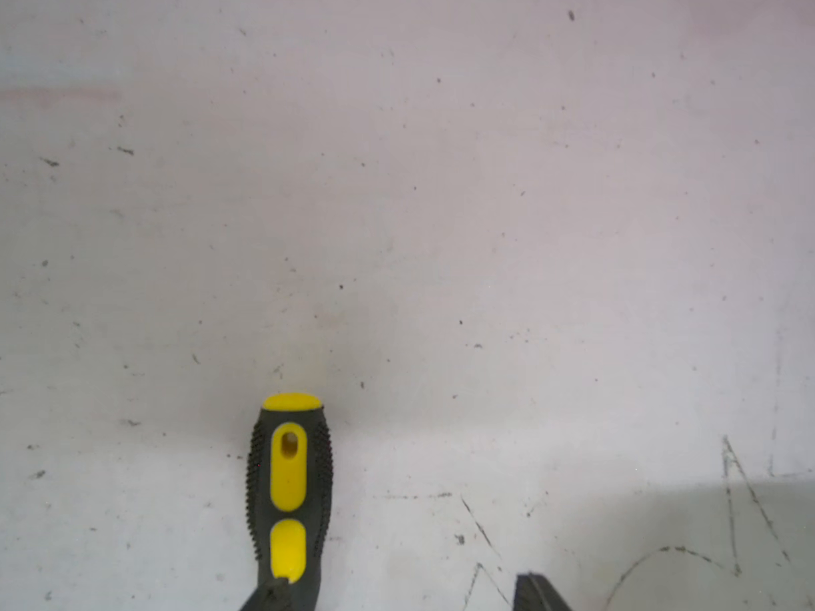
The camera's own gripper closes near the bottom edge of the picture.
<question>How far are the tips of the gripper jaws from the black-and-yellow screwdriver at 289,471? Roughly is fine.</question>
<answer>5 cm</answer>
